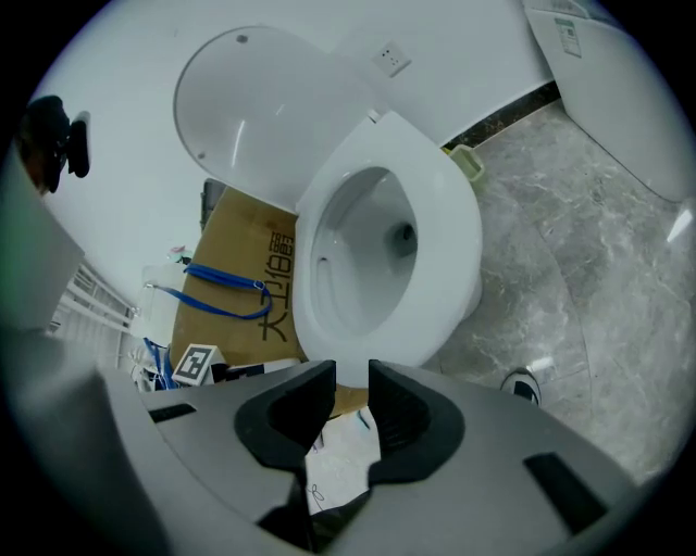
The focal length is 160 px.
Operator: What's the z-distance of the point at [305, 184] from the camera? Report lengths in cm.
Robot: 37.1 cm
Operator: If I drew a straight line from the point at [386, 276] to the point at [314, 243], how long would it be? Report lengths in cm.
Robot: 19.1 cm
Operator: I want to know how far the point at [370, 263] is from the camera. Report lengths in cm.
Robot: 42.0 cm
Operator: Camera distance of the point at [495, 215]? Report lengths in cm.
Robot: 39.6 cm
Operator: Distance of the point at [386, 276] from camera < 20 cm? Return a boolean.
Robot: false
